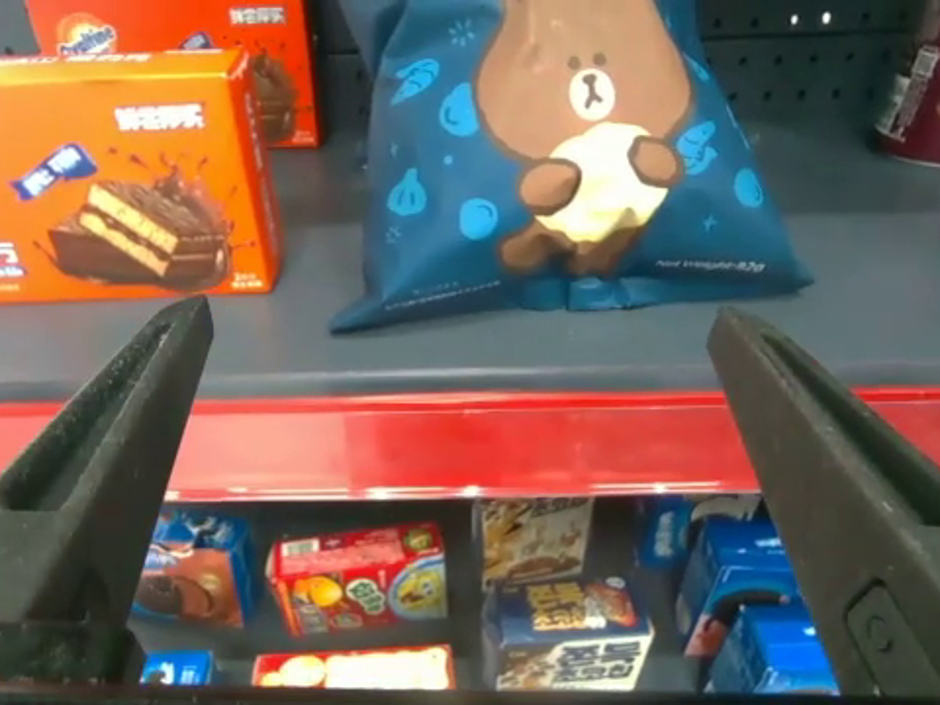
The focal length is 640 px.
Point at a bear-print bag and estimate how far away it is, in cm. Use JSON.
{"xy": [568, 192], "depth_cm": 24.1}
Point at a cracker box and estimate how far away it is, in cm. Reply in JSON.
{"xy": [49, 177], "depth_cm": 25.7}
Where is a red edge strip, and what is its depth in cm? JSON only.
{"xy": [406, 447], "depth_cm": 24.6}
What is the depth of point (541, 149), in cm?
24.0
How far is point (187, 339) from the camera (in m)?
0.111
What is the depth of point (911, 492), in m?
0.082
